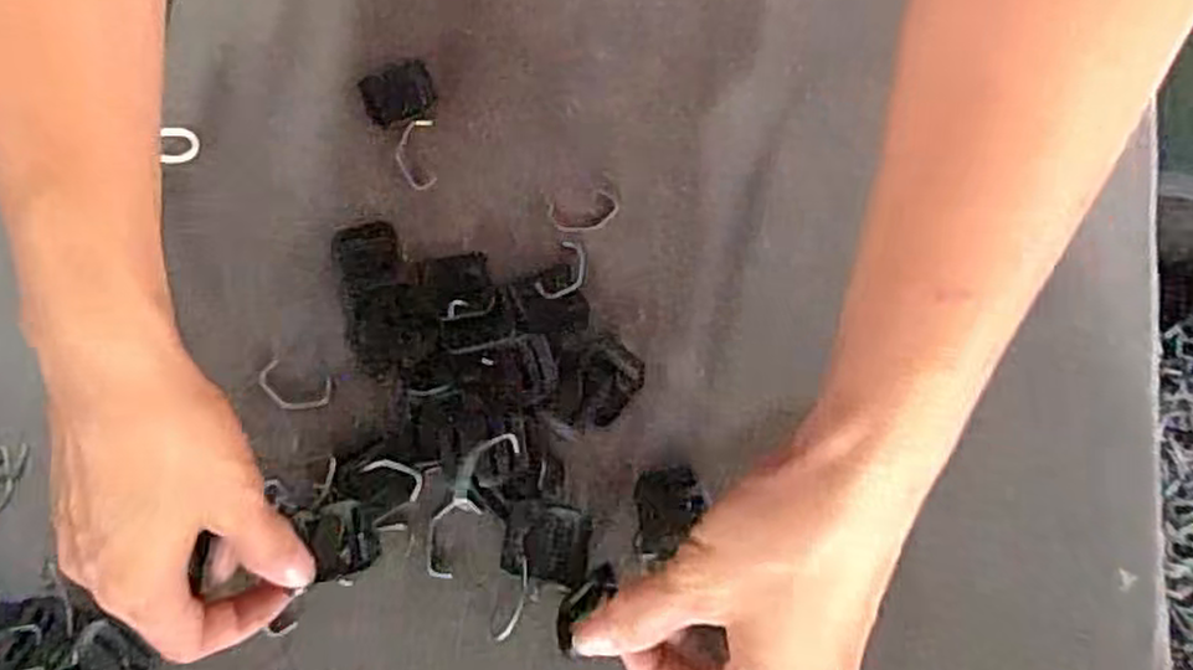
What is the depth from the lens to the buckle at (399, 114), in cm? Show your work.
Opposite edges: (377, 67), (430, 187)
Actual size across the line of sight ≈ 6.4 cm
Size in the image = √((430 − 377)² + (187 − 67)²) = 131 px
Focal length ≈ 900 px
Depth = focal length × actual size / size in the image = 900 × 6.4 / 131 = 44.0 cm
